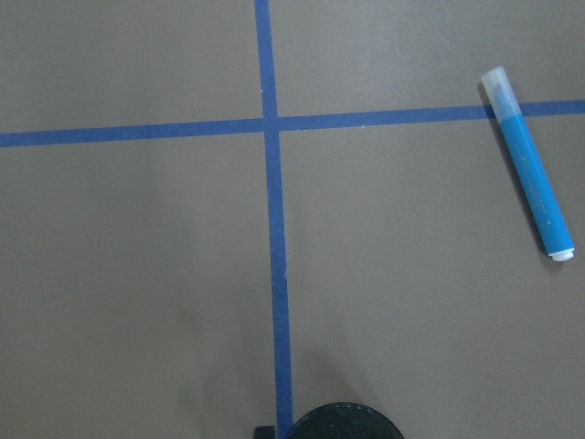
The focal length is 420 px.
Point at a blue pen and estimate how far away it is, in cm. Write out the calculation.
Position in the image: (549, 219)
Edge pixels: (493, 70), (564, 260)
Size in pixels = √((564 − 493)² + (260 − 70)²) = 203 px
Actual size ≈ 13.3 cm
Distance from the camera = focal length × actual size / size in pixels = 420 × 13.3 / 203 = 27.5 cm
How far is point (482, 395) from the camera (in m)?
0.260
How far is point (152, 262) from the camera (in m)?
0.275
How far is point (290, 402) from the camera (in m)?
0.259
